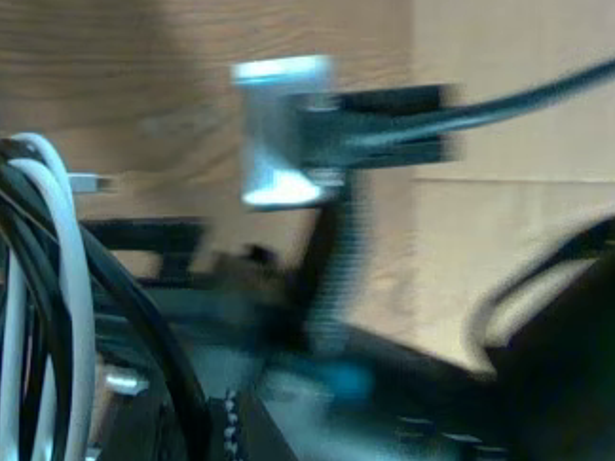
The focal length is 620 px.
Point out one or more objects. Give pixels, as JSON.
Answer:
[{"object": "cables", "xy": [27, 312]}]

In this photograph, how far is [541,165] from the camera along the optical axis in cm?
80.6

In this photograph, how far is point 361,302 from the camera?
734mm

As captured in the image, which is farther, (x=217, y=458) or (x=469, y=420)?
(x=469, y=420)

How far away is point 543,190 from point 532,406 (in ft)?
2.284

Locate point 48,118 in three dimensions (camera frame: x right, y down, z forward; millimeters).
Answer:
(-140, -61, 314)

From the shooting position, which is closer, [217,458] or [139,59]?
[217,458]

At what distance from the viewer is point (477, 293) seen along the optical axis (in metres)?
0.874

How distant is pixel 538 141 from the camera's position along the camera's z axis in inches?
31.57

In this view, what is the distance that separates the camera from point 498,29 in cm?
79.2

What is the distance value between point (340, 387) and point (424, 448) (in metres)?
0.026

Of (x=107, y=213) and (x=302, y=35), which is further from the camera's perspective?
(x=302, y=35)

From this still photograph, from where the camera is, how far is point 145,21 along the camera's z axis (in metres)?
0.378

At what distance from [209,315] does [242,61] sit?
1.199 feet

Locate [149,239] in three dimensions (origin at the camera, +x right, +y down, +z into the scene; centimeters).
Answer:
(-5.6, 0.3, 21.2)

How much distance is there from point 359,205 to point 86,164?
0.226 m

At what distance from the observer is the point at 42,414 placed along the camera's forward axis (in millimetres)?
110

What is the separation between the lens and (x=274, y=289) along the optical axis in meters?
0.185
